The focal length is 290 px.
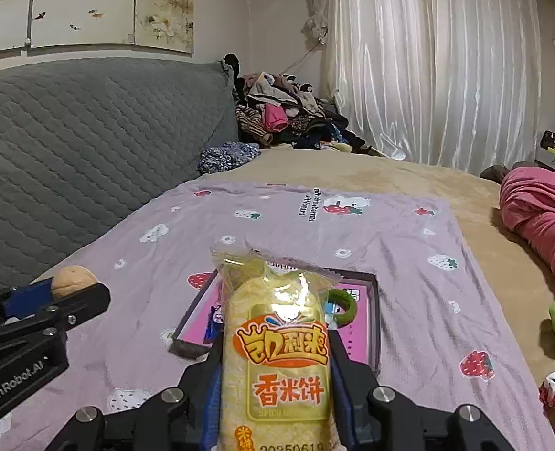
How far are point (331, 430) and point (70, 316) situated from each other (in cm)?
13.8

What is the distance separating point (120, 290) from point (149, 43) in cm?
135.9

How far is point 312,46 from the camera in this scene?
2.396m

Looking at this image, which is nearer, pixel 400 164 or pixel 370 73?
pixel 400 164

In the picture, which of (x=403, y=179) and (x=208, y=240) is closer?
(x=208, y=240)

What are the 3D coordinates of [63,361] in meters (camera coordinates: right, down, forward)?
(-0.091, 0.054, 0.089)

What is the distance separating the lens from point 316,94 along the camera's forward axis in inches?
99.72

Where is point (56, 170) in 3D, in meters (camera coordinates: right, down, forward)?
(-0.626, -0.180, 0.655)

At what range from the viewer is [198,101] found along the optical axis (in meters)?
1.413

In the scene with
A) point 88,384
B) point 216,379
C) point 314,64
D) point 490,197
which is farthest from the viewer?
point 314,64

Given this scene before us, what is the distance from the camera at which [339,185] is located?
111.7cm

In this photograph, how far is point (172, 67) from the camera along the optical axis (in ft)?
4.203

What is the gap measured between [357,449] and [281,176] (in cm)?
120.7

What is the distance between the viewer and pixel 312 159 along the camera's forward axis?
151.0 centimetres

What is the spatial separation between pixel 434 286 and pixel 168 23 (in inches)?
70.92

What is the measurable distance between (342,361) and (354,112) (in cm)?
262.9

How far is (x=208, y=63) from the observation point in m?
1.728

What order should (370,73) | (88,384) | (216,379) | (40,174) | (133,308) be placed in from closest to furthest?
1. (216,379)
2. (88,384)
3. (133,308)
4. (40,174)
5. (370,73)

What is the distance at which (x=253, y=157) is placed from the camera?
1.576m

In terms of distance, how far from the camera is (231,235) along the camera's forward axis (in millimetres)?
721

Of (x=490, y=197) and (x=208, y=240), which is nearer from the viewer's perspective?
(x=208, y=240)

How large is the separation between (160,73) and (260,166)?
0.671 meters

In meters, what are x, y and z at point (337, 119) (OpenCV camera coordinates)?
(0.480, -0.872, 2.254)
